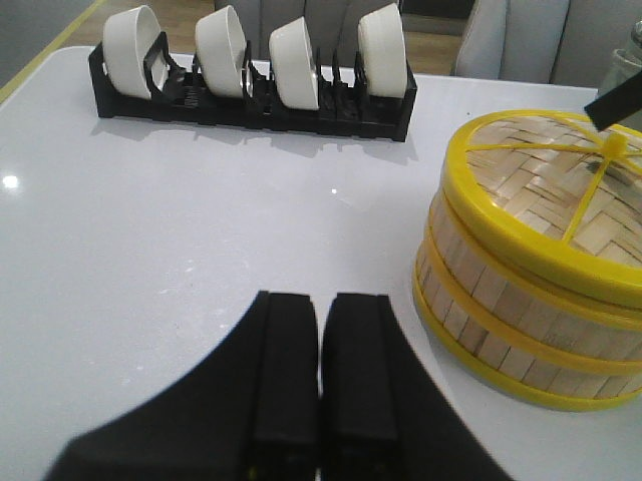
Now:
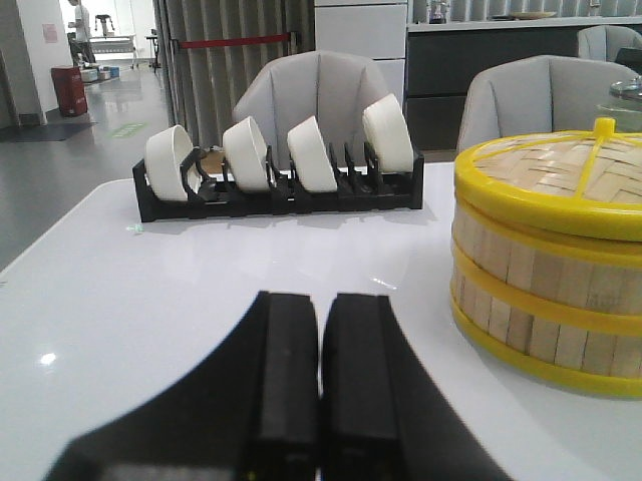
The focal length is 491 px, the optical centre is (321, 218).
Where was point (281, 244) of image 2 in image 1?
[250, 170]
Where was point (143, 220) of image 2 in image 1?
[101, 115]
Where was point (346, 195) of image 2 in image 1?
[327, 117]
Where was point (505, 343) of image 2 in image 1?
[456, 339]
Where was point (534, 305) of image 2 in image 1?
[492, 322]
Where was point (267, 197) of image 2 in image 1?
[240, 107]
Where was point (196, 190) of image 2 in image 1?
[161, 86]
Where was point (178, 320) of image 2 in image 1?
[133, 262]
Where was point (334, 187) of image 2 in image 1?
[315, 107]
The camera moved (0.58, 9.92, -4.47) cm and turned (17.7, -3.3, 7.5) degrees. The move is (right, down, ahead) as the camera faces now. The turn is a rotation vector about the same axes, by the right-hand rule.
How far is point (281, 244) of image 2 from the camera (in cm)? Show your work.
Match in image 1: (250, 170)
Lens distortion: small
Corrected for the turn = (250, 170) rotated by (-17.7, 3.3, -7.5) degrees = (282, 331)
Parallax in y = 331 - 244 = 87 px
Pixels from centre = 331 - 218 = 113 px
Depth = (focal length · move down - pixels from centre · move ahead) / parallax = (491 · 9.92 - 113 · (-4.47)) / 87 = (4870.72 - (-505.11)) / 87 = 5375.83 / 87 = 61.8 cm
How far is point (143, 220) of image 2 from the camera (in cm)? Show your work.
Match in image 1: (101, 115)
Lens distortion: small
Corrected for the turn = (101, 115) rotated by (-17.7, 3.3, -7.5) degrees = (134, 295)
Parallax in y = 295 - 220 = 75 px
Pixels from centre = 295 - 218 = 77 px
Depth = (focal length · move down - pixels from centre · move ahead) / parallax = (491 · 9.92 - 77 · (-4.47)) / 75 = (4870.72 - (-344.19)) / 75 = 5214.91 / 75 = 69.5 cm
